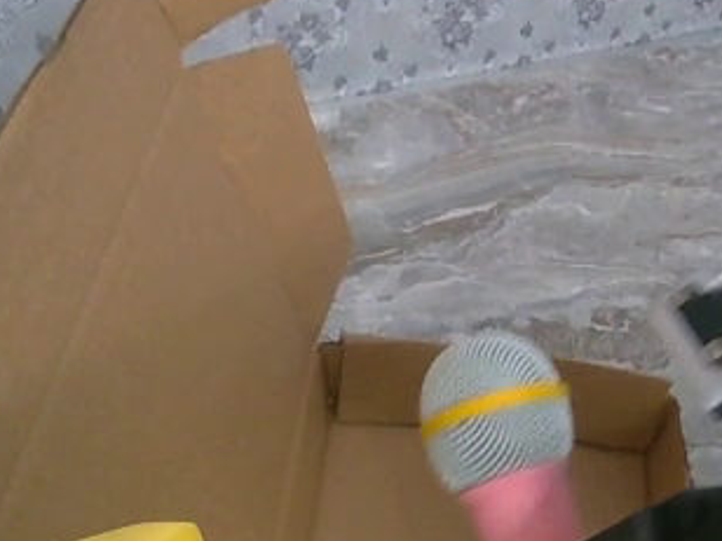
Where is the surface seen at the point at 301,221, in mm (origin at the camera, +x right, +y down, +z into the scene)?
(-23, -20, 380)

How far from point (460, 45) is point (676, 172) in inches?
6.89

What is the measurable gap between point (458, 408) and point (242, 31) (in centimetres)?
33.7

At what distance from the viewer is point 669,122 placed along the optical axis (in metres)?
0.63

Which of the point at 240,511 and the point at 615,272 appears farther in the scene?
the point at 615,272

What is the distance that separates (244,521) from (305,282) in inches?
4.13

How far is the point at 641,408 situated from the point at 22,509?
300 millimetres

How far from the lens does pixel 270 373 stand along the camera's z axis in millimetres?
364

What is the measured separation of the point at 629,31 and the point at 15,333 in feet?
1.98

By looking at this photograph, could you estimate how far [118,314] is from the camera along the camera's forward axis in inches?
9.85

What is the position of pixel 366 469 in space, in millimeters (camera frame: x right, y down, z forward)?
(4, 93, 439)

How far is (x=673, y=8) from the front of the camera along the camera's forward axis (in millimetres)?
701

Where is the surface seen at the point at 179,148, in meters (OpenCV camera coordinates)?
(-0.054, -0.037, 0.289)

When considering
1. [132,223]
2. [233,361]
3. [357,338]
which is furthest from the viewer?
[357,338]

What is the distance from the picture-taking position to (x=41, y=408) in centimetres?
21.4

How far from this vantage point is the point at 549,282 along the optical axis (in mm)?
523

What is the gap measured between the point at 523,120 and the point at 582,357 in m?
0.19

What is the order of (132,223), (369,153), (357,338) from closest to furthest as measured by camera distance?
(132,223)
(357,338)
(369,153)

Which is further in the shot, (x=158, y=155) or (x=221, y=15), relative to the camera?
(x=221, y=15)

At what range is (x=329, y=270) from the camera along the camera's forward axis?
41.3 cm

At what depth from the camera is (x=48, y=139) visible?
21.9cm

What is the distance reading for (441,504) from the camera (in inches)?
16.93

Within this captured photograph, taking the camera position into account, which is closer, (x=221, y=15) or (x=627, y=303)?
(x=221, y=15)
